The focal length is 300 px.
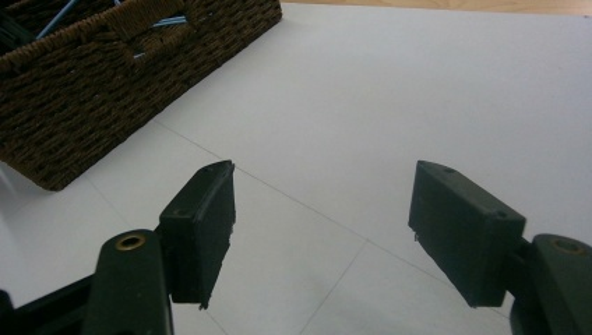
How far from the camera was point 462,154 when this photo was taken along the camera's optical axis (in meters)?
0.209

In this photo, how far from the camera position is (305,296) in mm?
172

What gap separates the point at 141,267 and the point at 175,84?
0.340 m

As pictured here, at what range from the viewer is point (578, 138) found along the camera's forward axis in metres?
0.194

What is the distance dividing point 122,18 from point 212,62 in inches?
4.51

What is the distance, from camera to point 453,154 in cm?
21.1

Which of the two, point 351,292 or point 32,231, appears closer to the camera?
point 351,292

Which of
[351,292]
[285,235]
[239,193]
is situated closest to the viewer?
[351,292]

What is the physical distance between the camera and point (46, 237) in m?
0.261

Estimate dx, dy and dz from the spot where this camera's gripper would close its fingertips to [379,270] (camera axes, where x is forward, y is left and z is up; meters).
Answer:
(0.059, -0.039, -0.050)

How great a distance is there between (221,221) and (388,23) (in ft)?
1.168

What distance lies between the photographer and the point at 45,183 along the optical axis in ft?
0.948

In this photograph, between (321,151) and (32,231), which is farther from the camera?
(32,231)

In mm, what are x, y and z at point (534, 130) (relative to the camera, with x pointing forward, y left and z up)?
(207, -165, 26)

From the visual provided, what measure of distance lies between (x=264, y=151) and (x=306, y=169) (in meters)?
0.047

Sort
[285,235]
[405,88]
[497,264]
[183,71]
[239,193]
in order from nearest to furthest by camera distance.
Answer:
[497,264] → [285,235] → [239,193] → [405,88] → [183,71]

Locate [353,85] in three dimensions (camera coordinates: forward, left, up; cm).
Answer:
(29.5, -5.8, 8.0)

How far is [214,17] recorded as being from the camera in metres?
0.367

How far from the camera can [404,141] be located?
0.231 metres

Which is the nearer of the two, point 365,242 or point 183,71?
point 365,242

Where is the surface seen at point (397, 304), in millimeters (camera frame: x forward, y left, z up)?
(157, -53, -72)

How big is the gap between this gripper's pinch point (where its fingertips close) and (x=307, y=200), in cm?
10.6

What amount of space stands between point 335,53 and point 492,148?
0.201 meters

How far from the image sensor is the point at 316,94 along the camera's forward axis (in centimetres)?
30.2

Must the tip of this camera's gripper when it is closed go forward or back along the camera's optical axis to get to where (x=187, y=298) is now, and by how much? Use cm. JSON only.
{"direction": "back", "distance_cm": 3.7}

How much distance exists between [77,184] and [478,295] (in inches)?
13.71

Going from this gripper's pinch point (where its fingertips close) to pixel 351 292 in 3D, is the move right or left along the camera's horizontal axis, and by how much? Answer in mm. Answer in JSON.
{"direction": "right", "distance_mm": 22}
